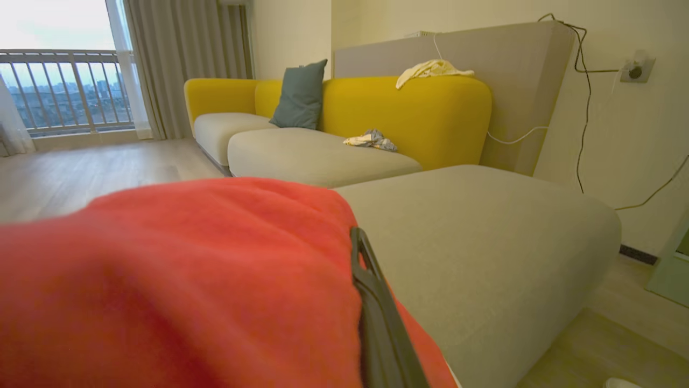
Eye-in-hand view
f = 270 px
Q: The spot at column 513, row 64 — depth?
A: 106.3 cm
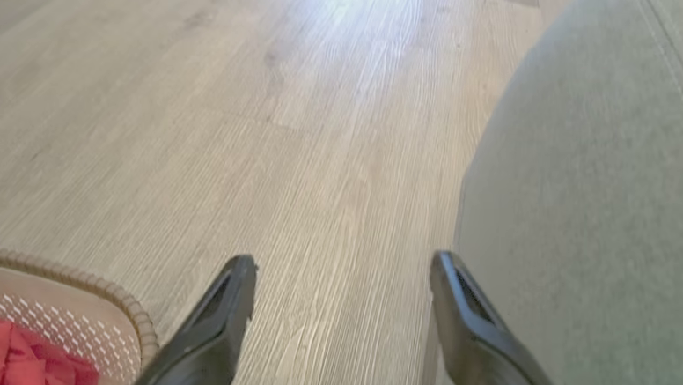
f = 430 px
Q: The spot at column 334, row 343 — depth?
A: 43.3 cm
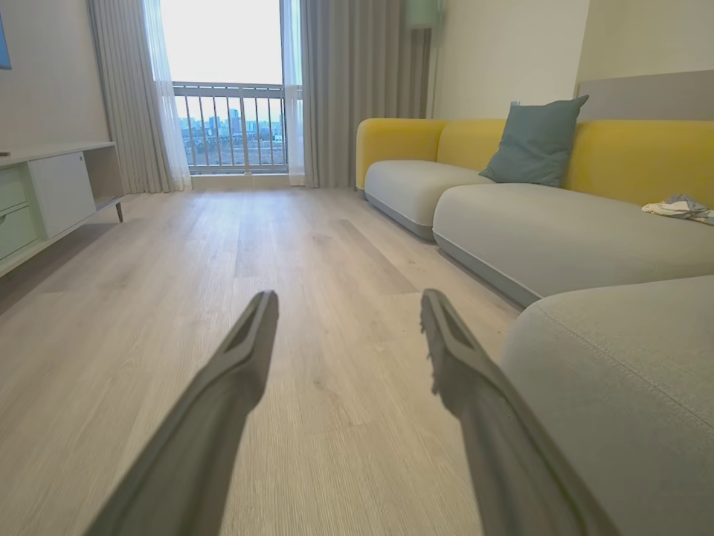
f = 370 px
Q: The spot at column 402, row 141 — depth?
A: 284.5 cm
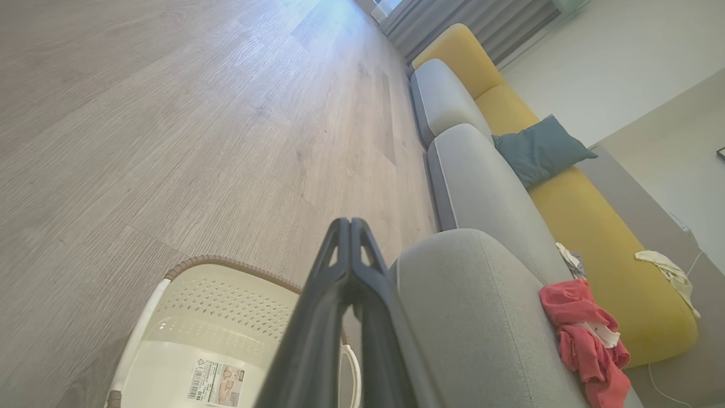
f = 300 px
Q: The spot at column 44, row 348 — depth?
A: 34.3 cm
